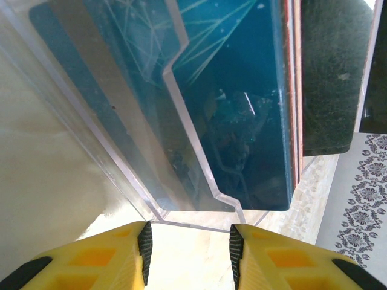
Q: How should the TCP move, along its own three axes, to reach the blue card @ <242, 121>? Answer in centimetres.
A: 1 cm to the right, 5 cm up, 1 cm back
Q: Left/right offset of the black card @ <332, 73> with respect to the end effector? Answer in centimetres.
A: 4 cm to the right
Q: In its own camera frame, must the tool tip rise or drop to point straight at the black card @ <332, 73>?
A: up
